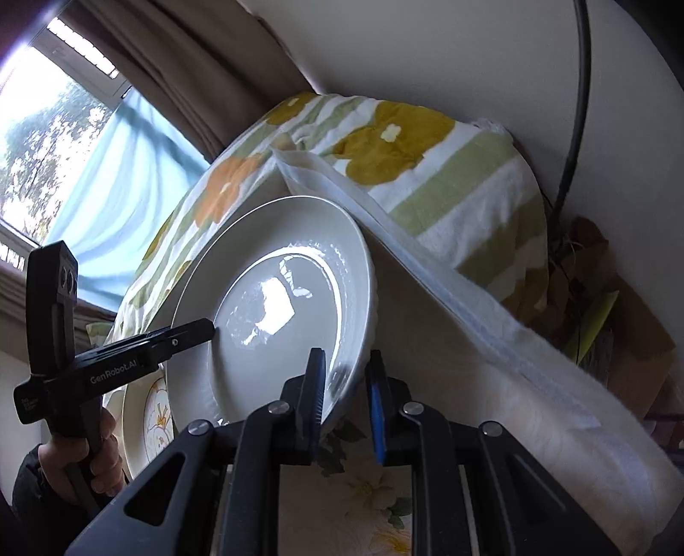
> So how far away from us is the spot at (256, 156) in this picture in millimetres? Digits only.
735
> Could you estimate how far the spot at (476, 191) is from the camera in millimetres? Digits only.
358
> Please tell me the depth of the spot at (409, 82) as seen from the camera. [millimetres] Digits only.
573
> Compute the depth of the spot at (158, 145) in camera coordinates. [millimetres] Digits only.
942
> Need to know the nearer one: the spot at (464, 423) or the spot at (498, 245).
spot at (464, 423)
